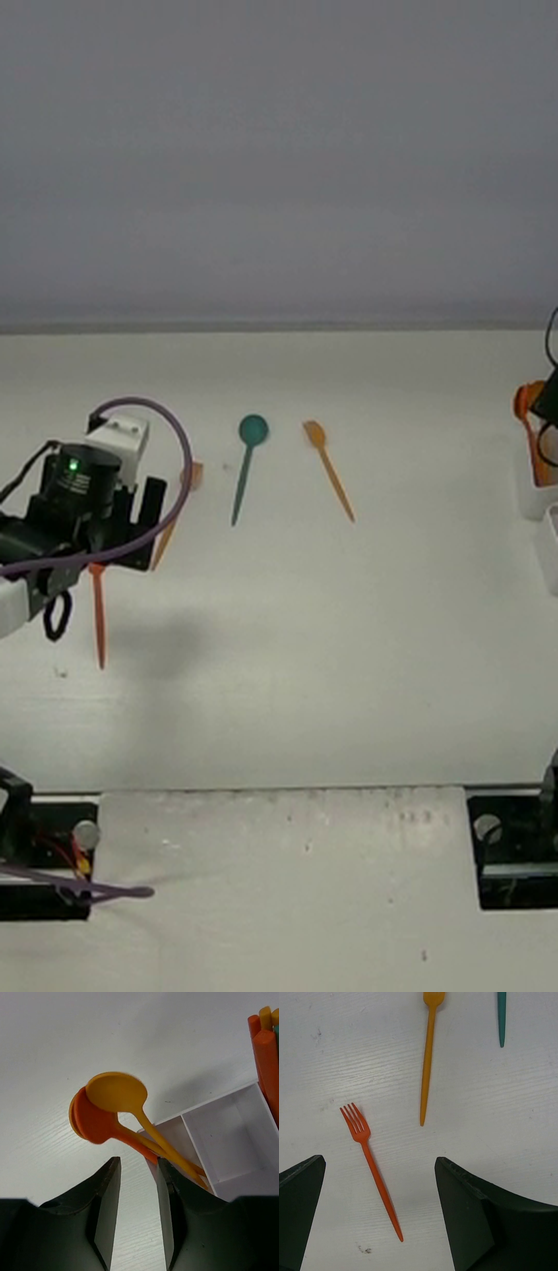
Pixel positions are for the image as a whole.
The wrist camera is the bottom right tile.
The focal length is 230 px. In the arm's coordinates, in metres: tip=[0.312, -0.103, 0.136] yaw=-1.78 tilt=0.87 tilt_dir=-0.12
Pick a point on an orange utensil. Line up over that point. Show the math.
Orange utensil: at (427, 1062)
Spot straight below the gripper: (393, 1147)
Error right in the picture ~ 0.039 m
Error up in the picture ~ 0.097 m
Picture right, in the arm's axes = (cos(yaw), sin(yaw)) = (cos(-1.78), sin(-1.78)) = (-0.208, -0.978)
Picture up, in the arm's axes = (-sin(yaw), cos(yaw)) = (0.978, -0.208)
Move = error right * picture right + error up * picture up = 0.039 * (-0.208, -0.978) + 0.097 * (0.978, -0.208) = (0.087, -0.058) m
New position = tip + move = (0.312, -0.103) + (0.087, -0.058) = (0.399, -0.161) m
Distance to move = sqrt(0.087**2 + (-0.058)**2) = 0.105 m
Lined up before moving (within 0.02 m)? 0.105 >= 0.02, so no
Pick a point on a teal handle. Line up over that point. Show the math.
Teal handle: at (501, 1017)
Spot straight below the gripper: (393, 1147)
Error right in the picture ~ 0.118 m
Error up in the picture ~ 0.144 m
Picture right, in the arm's axes = (cos(yaw), sin(yaw)) = (cos(-1.78), sin(-1.78)) = (-0.208, -0.978)
Picture up, in the arm's axes = (-sin(yaw), cos(yaw)) = (0.978, -0.208)
Move = error right * picture right + error up * picture up = 0.118 * (-0.208, -0.978) + 0.144 * (0.978, -0.208) = (0.116, -0.145) m
New position = tip + move = (0.312, -0.103) + (0.116, -0.145) = (0.428, -0.248) m
Distance to move = sqrt(0.116**2 + (-0.145)**2) = 0.186 m
Lined up before moving (within 0.02 m)? 0.186 >= 0.02, so no
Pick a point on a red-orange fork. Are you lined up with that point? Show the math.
Red-orange fork: at (371, 1169)
Spot straight below the gripper: (393, 1147)
Error right in the picture ~ -0.025 m
Error up in the picture ~ -0.026 m
Picture right, in the arm's axes = (cos(yaw), sin(yaw)) = (cos(-1.78), sin(-1.78)) = (-0.208, -0.978)
Picture up, in the arm's axes = (-sin(yaw), cos(yaw)) = (0.978, -0.208)
Move = error right * picture right + error up * picture up = -0.025 * (-0.208, -0.978) + (-0.026) * (0.978, -0.208) = (-0.020, 0.030) m
New position = tip + move = (0.312, -0.103) + (-0.020, 0.030) = (0.292, -0.073) m
Distance to move = sqrt((-0.020)**2 + 0.030**2) = 0.036 m
Lined up (within 0.02 m)? 0.036 >= 0.02, so no
